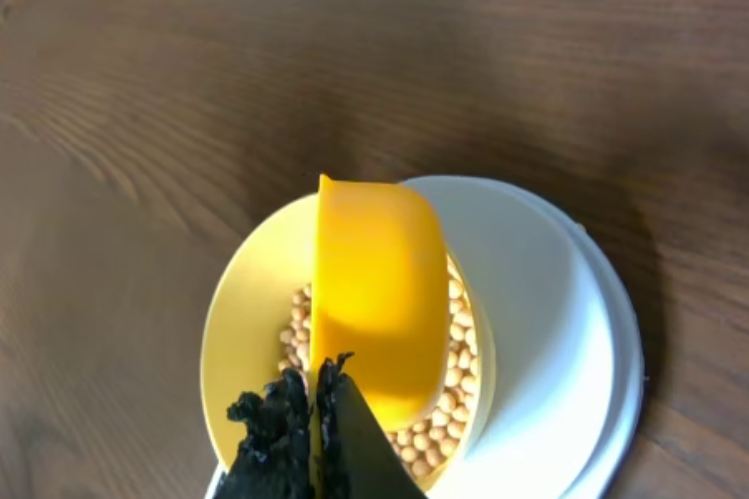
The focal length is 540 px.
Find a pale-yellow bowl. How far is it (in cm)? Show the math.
Pixel: (270, 266)
Edge pixels: (210, 440), (290, 205)
Size in pixels = sqrt((290 - 210)^2 + (440 - 205)^2) = 248 px
Actual size ≈ 9.9 cm
Depth = focal length * actual size / size in pixels = 540 * 9.9 / 248 = 21.6 cm
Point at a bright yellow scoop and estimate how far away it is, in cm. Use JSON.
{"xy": [380, 299], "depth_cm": 11.7}
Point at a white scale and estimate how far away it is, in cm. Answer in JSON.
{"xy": [527, 481], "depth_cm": 18.0}
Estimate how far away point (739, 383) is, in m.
0.181
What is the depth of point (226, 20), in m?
0.425
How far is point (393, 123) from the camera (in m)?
0.299
